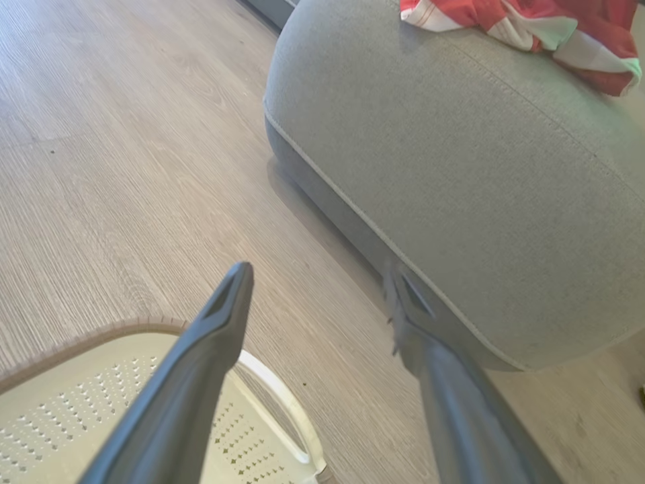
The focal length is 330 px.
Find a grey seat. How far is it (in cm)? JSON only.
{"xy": [484, 195], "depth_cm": 35.0}
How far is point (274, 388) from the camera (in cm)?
22.8
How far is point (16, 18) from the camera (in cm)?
60.7
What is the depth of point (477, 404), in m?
0.062
